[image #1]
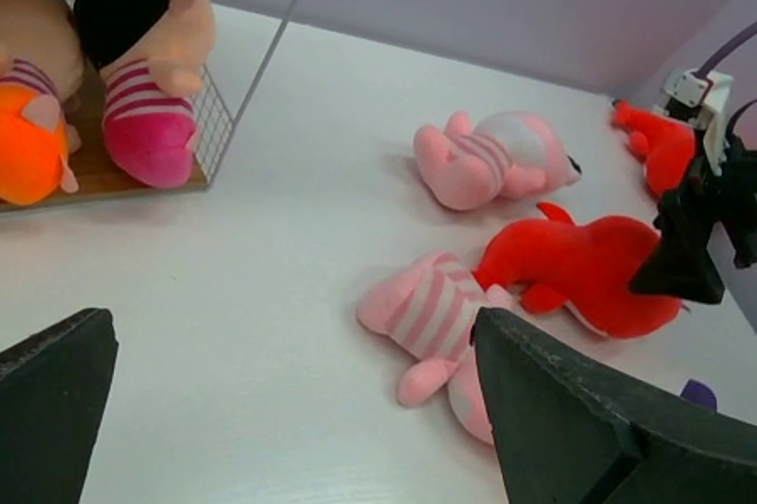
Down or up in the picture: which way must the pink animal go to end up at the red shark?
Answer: Down.
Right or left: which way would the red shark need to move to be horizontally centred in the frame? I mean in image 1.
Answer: Left.
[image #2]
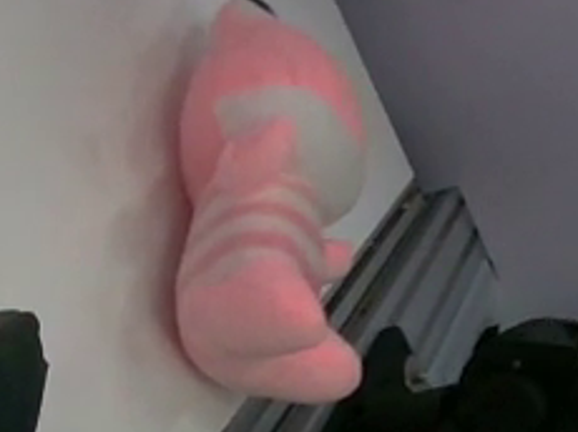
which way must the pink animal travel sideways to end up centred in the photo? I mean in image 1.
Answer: Left.
